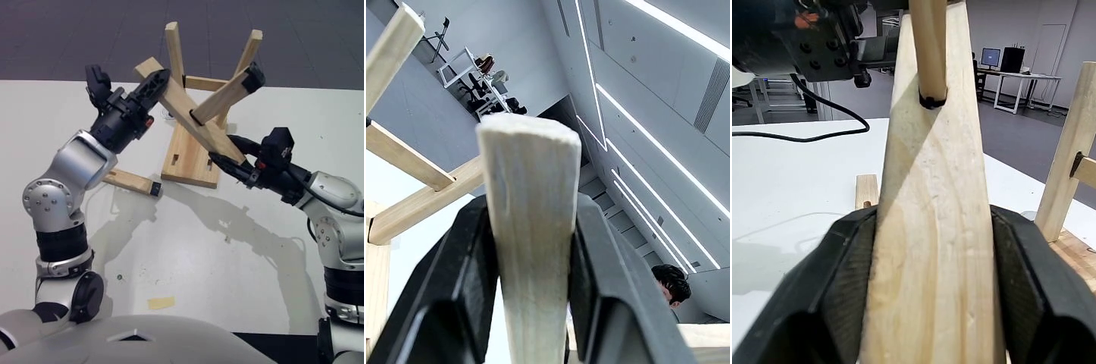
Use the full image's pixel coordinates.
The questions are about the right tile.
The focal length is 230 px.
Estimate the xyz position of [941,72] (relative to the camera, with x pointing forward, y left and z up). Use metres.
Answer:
(0.082, -0.010, 0.038)

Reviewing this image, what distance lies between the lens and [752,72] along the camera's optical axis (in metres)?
0.197

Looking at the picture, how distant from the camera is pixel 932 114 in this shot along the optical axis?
0.297 feet

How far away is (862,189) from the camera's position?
38.0 centimetres

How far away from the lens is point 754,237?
1.036ft

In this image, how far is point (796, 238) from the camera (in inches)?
12.36

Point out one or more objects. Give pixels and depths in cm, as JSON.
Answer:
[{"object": "leg", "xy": [934, 228], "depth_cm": 7.5}]

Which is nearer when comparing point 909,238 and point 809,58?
point 909,238

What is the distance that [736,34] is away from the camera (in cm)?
17.2

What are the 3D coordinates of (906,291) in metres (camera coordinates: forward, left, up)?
(0.067, 0.002, -0.033)

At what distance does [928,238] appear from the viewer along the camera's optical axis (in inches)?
2.90

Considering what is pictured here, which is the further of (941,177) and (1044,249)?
(941,177)

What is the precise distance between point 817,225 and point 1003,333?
0.322 meters

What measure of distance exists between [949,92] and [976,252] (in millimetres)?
62

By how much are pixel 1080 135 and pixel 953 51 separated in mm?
209

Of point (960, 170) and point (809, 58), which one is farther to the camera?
point (809, 58)

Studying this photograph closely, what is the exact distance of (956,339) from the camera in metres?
0.062

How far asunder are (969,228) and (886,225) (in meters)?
0.027
